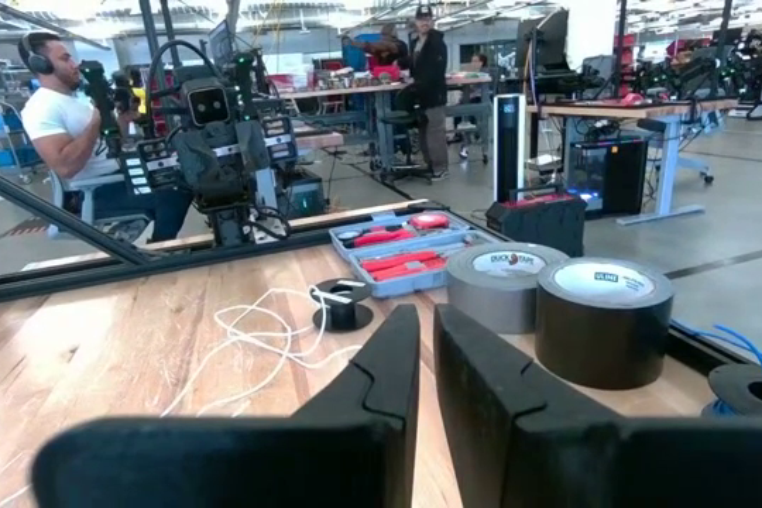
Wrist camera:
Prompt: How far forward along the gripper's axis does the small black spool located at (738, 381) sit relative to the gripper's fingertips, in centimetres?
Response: 16.3

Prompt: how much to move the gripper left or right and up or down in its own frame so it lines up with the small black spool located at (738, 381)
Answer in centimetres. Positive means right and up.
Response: (23.3, -13.7)

